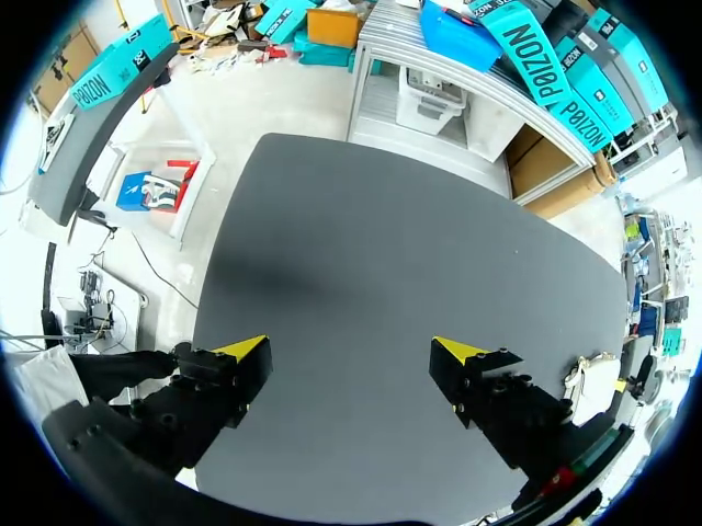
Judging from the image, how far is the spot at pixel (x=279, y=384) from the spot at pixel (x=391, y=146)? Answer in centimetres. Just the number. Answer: 113
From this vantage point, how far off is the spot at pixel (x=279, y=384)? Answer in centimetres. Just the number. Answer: 23
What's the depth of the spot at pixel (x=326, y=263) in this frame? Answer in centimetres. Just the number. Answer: 26
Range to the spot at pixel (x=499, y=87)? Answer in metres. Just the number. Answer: 0.43
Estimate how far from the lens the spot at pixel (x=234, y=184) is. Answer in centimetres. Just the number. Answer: 109
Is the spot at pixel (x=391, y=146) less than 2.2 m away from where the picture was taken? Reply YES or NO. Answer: YES
